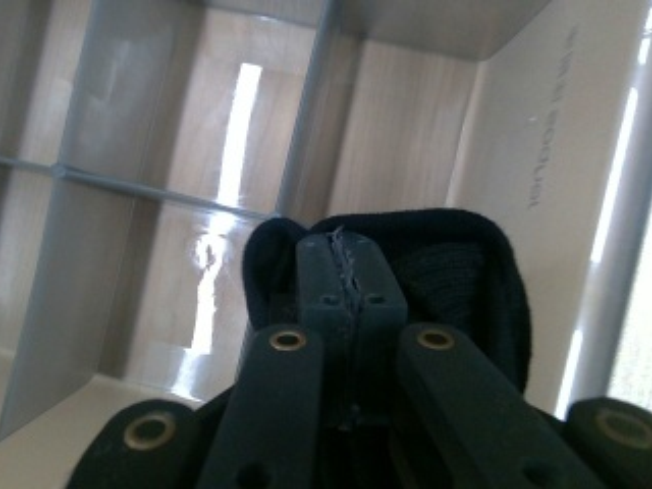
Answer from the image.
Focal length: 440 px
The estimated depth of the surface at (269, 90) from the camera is 16.0 cm.
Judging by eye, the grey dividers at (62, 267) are 11.9 cm from the camera.
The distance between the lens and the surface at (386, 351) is 7.9 cm.
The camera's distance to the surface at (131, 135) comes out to 14.3 cm.
